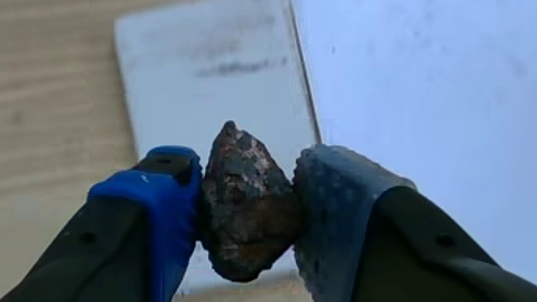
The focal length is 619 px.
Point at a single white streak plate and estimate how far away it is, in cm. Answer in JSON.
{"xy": [213, 93], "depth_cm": 21.3}
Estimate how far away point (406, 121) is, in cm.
22.2
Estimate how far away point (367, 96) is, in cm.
22.4
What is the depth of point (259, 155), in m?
0.132
